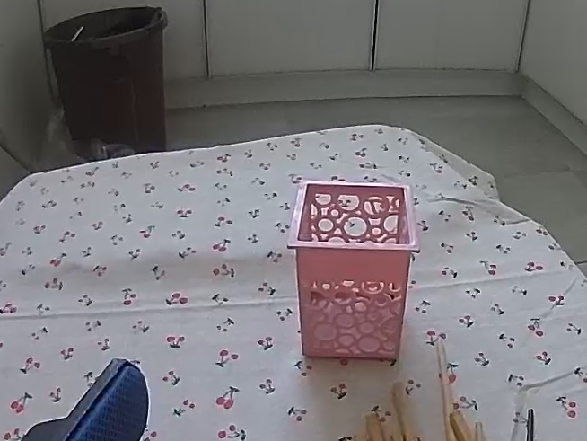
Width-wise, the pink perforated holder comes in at 6.9 cm.
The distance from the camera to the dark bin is 90.8 cm.
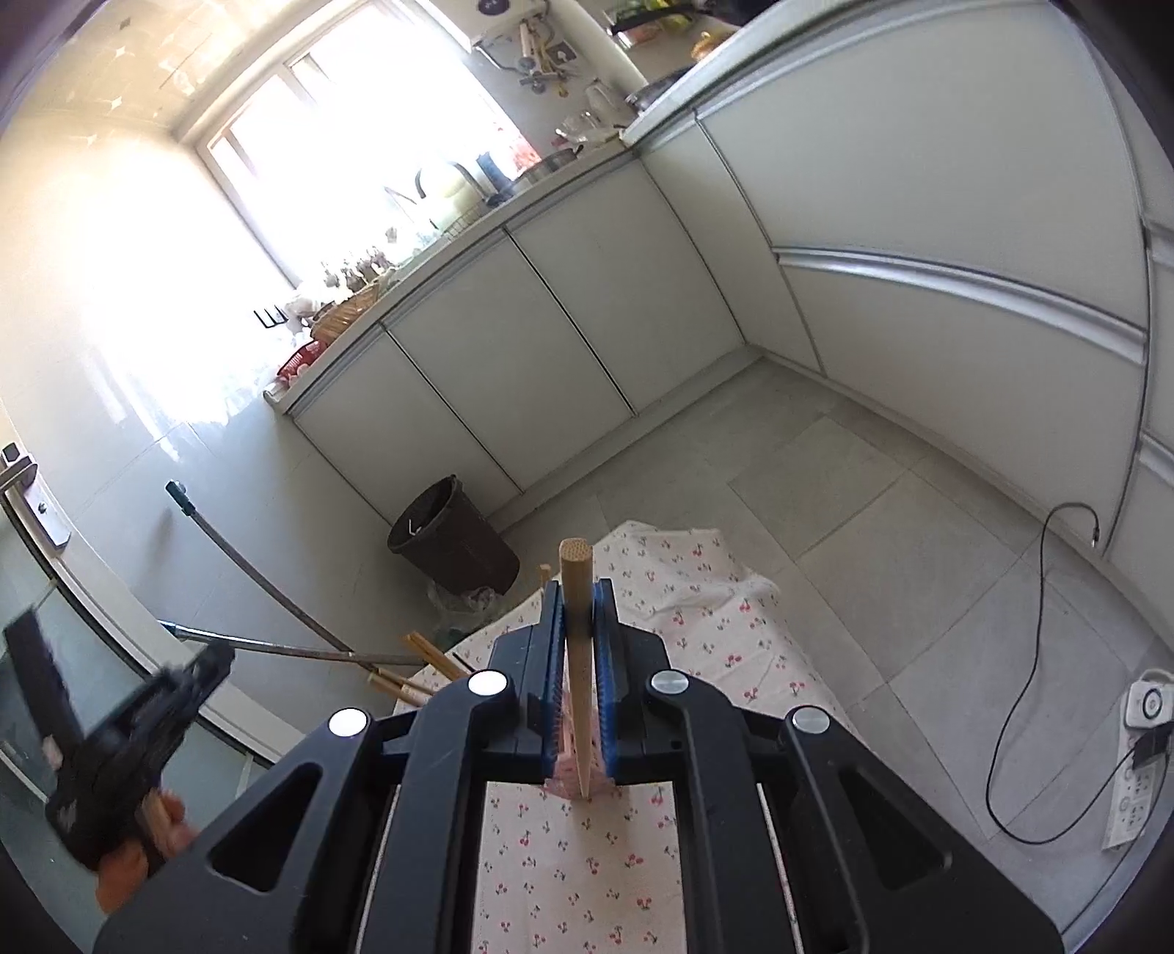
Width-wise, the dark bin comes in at 21.4 cm.
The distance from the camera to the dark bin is 106.1 cm.
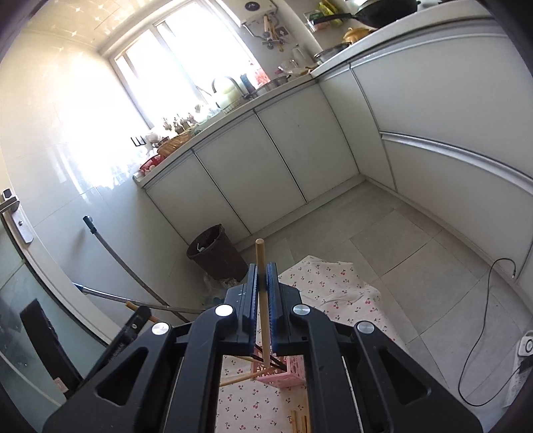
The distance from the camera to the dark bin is 105.3 cm.
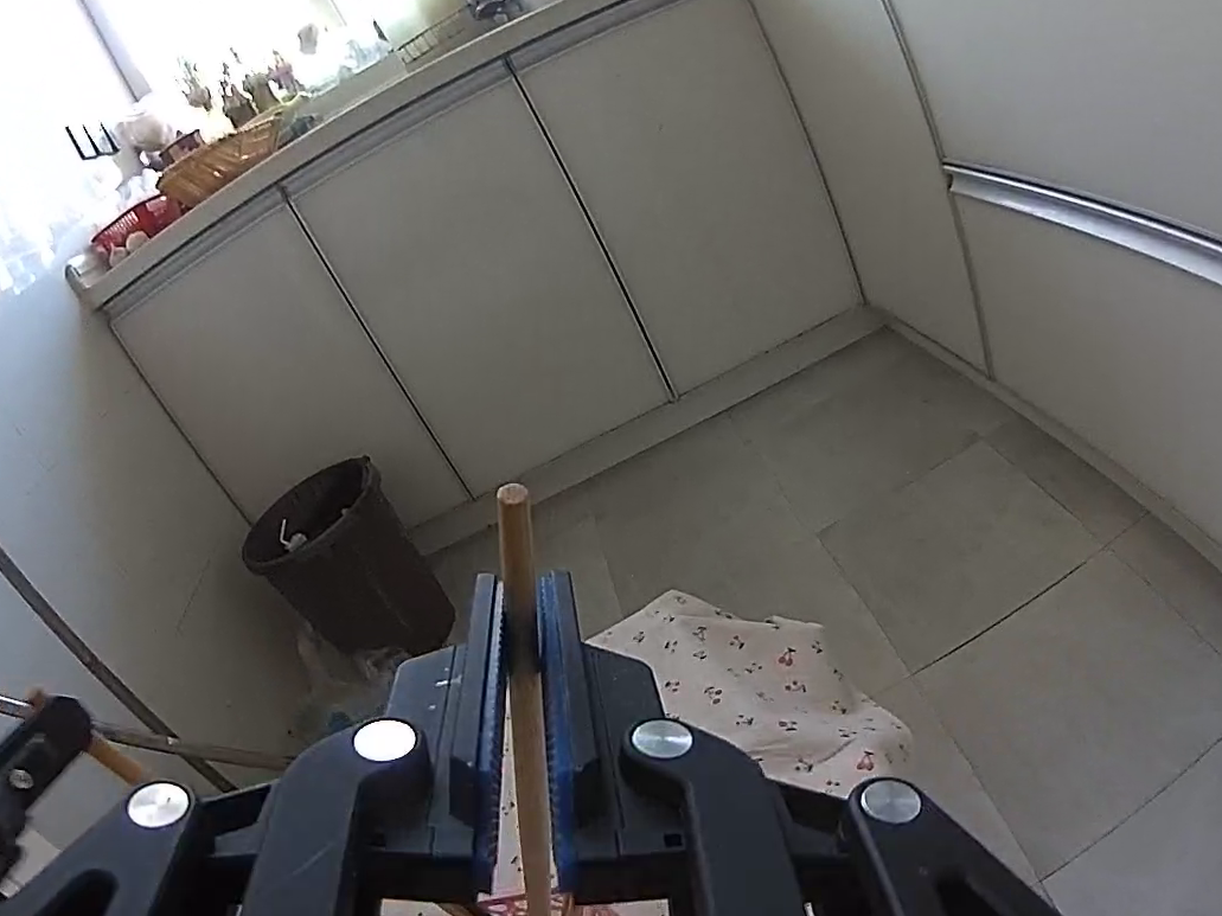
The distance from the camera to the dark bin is 105.8 cm.
